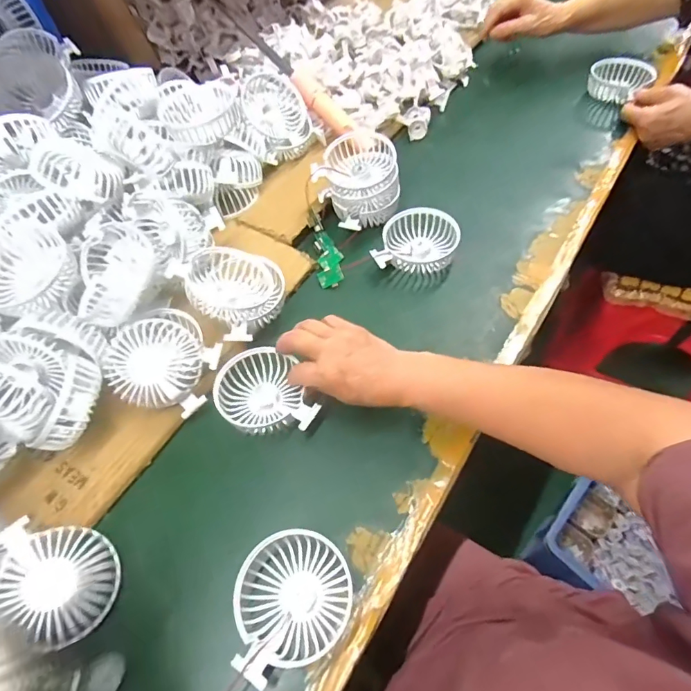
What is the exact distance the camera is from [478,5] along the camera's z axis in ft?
2.692

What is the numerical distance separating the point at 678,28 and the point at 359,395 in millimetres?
910

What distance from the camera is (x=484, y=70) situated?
78.3 centimetres

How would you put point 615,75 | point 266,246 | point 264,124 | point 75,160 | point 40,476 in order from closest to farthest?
point 40,476 → point 75,160 → point 266,246 → point 264,124 → point 615,75

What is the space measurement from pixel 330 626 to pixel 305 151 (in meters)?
0.578

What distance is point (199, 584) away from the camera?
403mm

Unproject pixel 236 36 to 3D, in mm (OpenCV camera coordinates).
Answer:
(-190, -539, 789)

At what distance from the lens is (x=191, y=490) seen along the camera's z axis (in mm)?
428

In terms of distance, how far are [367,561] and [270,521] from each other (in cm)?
12.6

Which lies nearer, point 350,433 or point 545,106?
point 350,433

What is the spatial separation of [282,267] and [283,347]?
0.154 m

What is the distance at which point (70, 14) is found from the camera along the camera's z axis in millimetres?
697

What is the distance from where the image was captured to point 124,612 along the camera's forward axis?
0.365 metres

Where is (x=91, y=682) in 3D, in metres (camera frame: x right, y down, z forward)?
(-0.177, 0.234, 0.315)

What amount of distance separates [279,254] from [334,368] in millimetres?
225

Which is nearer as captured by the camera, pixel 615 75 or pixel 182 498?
pixel 182 498

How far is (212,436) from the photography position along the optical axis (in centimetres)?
45.2

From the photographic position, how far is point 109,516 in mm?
406

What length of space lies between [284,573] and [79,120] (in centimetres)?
54.3

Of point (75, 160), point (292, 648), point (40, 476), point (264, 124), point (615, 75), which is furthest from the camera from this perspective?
point (615, 75)

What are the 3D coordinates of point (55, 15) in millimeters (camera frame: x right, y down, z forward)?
(-443, -505, 693)

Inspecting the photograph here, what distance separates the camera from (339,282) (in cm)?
53.9

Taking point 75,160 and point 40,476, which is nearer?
point 40,476
